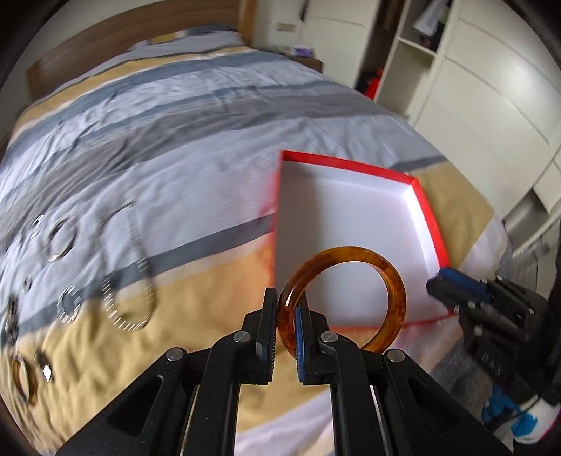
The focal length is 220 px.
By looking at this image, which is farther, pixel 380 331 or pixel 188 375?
pixel 380 331

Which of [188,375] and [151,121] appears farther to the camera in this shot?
[151,121]

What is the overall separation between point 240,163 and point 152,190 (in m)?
0.13

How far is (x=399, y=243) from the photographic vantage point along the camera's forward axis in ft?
0.84

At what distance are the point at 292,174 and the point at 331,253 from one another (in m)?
0.19

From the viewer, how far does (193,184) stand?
0.855 feet

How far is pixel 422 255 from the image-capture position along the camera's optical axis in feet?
0.81

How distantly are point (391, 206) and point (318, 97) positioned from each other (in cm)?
39.6

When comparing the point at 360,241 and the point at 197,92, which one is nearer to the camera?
the point at 360,241

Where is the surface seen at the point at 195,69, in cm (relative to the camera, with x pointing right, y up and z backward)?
(-35.7, 67.4, -60.5)

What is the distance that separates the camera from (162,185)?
255 mm

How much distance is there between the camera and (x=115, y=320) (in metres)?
0.15

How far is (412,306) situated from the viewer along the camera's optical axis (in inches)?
8.34

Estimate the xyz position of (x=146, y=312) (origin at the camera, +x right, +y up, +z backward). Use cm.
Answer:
(-13.4, -7.0, -16.8)

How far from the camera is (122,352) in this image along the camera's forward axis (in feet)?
0.46

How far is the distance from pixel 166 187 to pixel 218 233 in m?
0.11

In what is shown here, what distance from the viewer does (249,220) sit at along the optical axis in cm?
24.2
